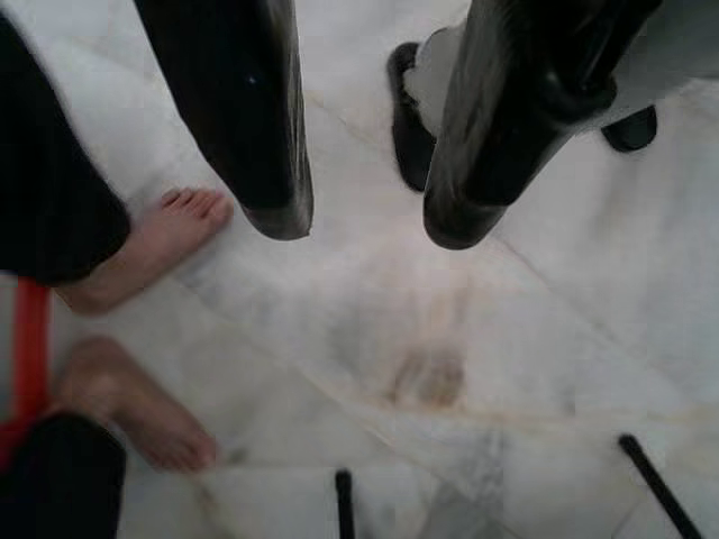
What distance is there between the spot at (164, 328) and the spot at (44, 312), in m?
0.145 m

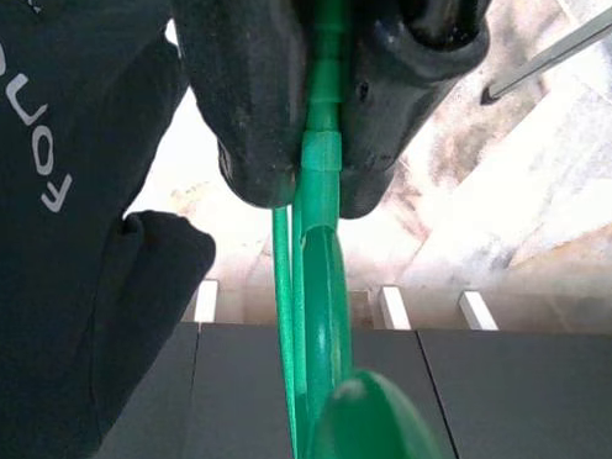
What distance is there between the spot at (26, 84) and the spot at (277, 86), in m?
0.246 m

